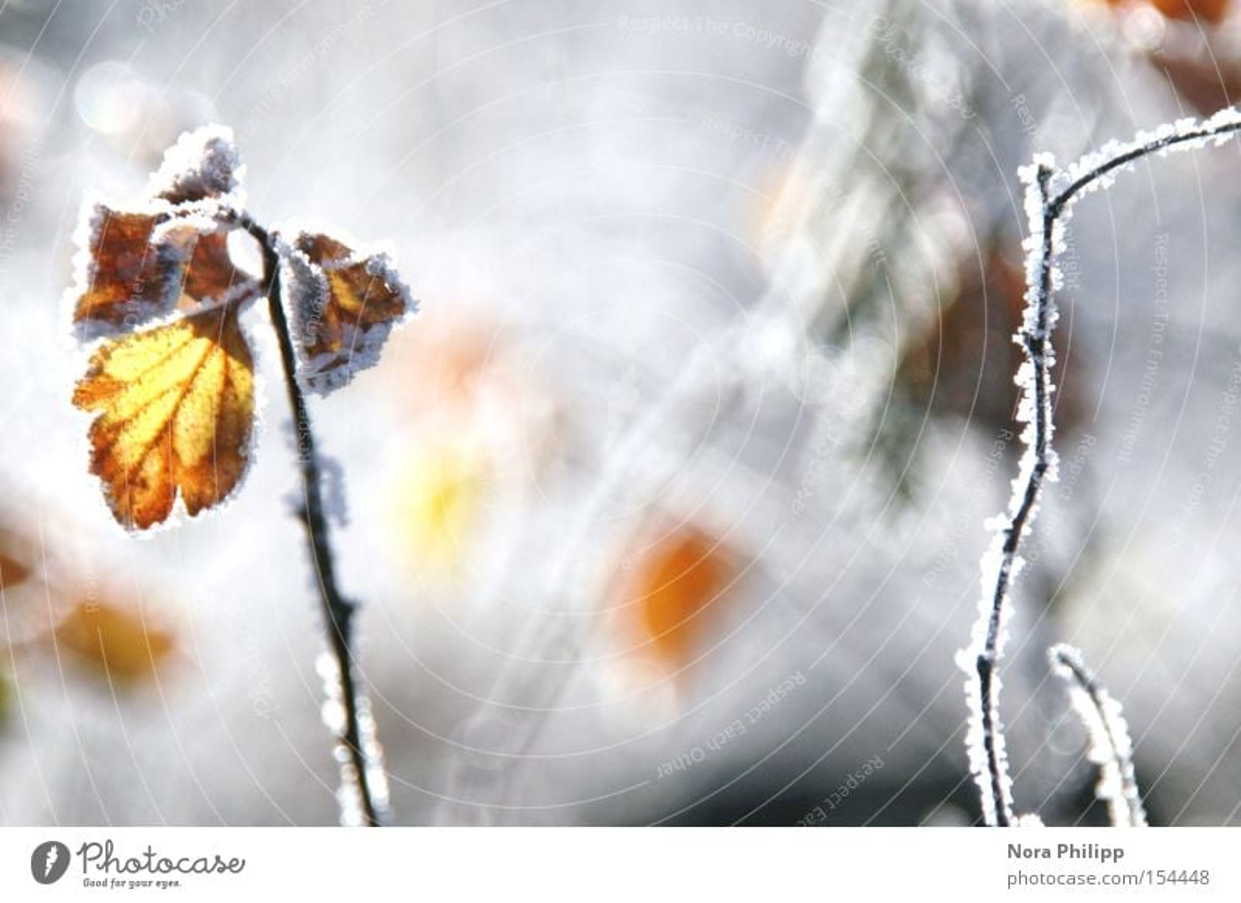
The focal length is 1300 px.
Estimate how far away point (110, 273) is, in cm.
12.5
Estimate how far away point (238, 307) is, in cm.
13.2
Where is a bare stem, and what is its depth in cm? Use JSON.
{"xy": [318, 532], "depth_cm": 12.9}
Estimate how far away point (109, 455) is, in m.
0.133
